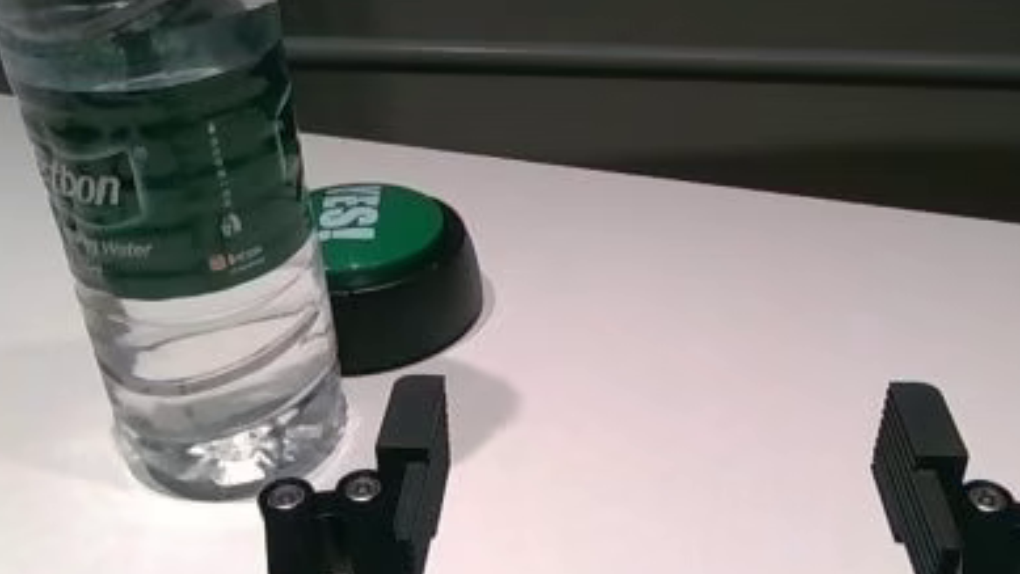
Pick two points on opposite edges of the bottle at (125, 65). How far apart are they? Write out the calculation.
Real span ≈ 5.7 cm
Endpoints: (15, 86), (278, 36)
Span in pixels = sqrt((278 - 15)^2 + (86 - 36)^2) = 268 px
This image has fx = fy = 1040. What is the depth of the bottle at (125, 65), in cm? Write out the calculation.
Depth = focal length * real span / span in pixels = 1040 * 5.7 / 268 = 22.1 cm
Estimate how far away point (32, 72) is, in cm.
22.2
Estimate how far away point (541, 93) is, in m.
0.98
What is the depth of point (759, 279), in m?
0.39
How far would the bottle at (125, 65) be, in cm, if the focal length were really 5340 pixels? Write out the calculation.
Depth = focal length * real span / span in pixels = 5340 * 5.7 / 268 = 113.6 cm
